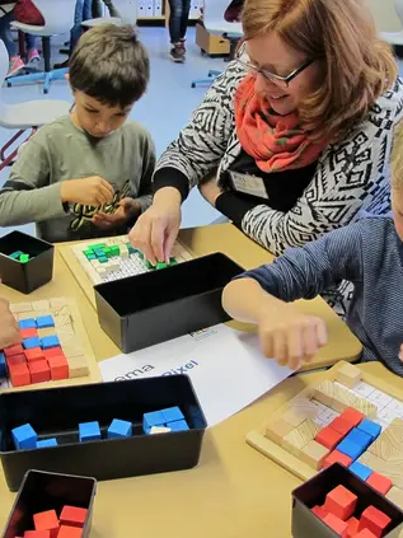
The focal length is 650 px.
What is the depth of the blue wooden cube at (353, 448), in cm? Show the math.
Edges: (342, 440), (361, 454)
Real size ≈ 3.3 cm
Size in the image = sqrt((361 - 342)^2 + (454 - 440)^2) = 24 px
Depth = focal length * real size / size in the image = 650 * 3.3 / 24 = 89.4 cm
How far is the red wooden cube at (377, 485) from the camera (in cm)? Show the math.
Edges: (369, 475), (390, 489)
Real size ≈ 3.1 cm
Size in the image = sqrt((390 - 369)^2 + (489 - 475)^2) = 25 px
Depth = focal length * real size / size in the image = 650 * 3.1 / 25 = 80.6 cm
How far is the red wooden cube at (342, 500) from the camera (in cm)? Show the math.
Edges: (326, 494), (355, 508)
Real size ≈ 3.8 cm
Size in the image = sqrt((355 - 326)^2 + (508 - 494)^2) = 32 px
Depth = focal length * real size / size in the image = 650 * 3.8 / 32 = 77.2 cm
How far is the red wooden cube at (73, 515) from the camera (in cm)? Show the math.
Edges: (60, 513), (87, 518)
Real size ≈ 3.2 cm
Size in the image = sqrt((87 - 60)^2 + (518 - 513)^2) = 27 px
Depth = focal length * real size / size in the image = 650 * 3.2 / 27 = 77.0 cm
